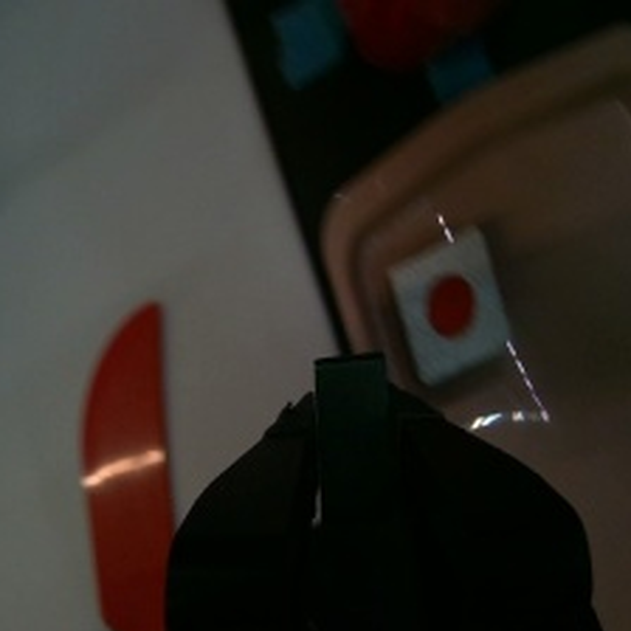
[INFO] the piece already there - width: 1.5 inches
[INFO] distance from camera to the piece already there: 7.1 inches
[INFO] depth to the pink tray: 7.2 inches
